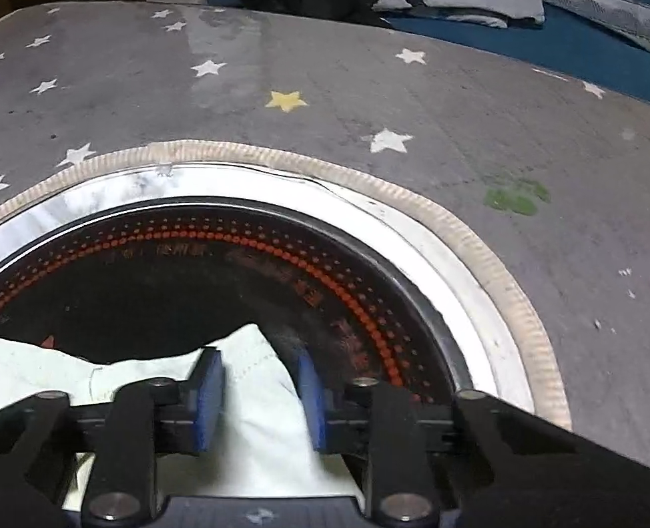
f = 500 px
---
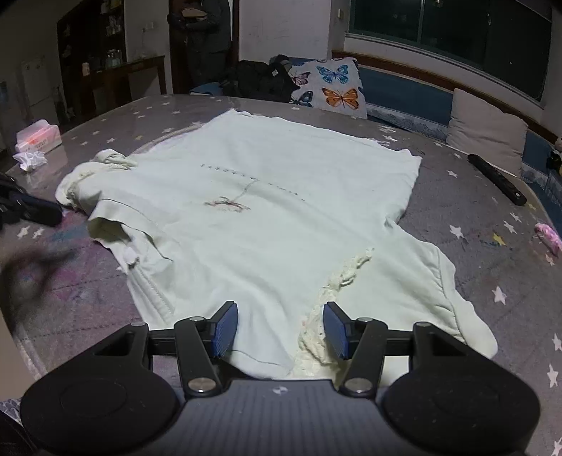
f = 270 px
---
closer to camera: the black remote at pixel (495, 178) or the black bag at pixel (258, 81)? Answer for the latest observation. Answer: The black remote.
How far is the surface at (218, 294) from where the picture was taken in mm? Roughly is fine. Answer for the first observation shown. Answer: Maybe 198 millimeters.
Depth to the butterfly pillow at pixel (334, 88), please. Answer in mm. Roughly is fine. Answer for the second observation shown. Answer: Maybe 1503 millimeters.
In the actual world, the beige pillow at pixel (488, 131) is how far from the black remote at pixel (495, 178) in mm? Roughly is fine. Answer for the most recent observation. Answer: About 1369 millimeters apart.
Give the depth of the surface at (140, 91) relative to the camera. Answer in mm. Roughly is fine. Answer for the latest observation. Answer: Roughly 2630 millimeters.
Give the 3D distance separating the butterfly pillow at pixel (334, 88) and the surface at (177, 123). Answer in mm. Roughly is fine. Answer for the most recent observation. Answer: Close to 1324 millimeters.
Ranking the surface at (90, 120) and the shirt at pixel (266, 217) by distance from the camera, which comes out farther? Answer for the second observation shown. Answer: The surface at (90, 120) is farther.
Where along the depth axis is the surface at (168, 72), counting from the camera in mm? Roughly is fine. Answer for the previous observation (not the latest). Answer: The surface at (168, 72) sits about 333 millimeters away.
